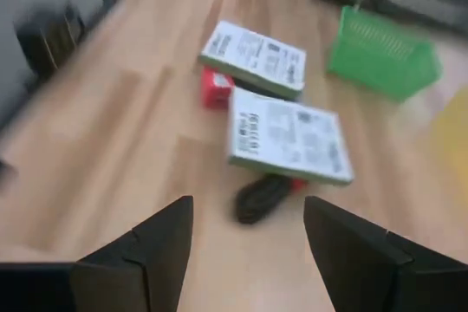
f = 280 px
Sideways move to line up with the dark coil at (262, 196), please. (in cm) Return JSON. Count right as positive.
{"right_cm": 2.2}
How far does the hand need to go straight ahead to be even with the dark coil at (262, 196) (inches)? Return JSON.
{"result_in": 4.7}
